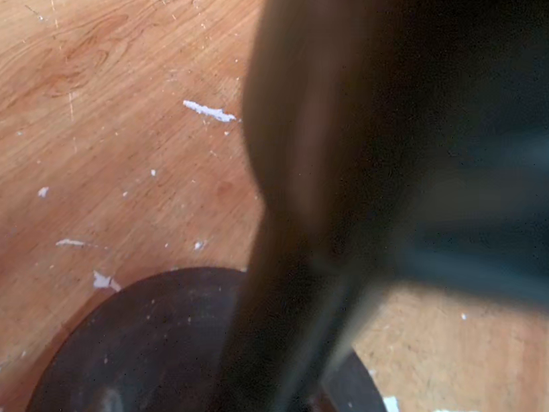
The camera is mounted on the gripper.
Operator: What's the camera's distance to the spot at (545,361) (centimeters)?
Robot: ~20.2 cm
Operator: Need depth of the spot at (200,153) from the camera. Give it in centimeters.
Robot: ~21.4 cm
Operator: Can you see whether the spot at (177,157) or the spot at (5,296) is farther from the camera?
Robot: the spot at (177,157)
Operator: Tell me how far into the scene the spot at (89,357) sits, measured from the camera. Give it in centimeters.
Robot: ~14.1 cm
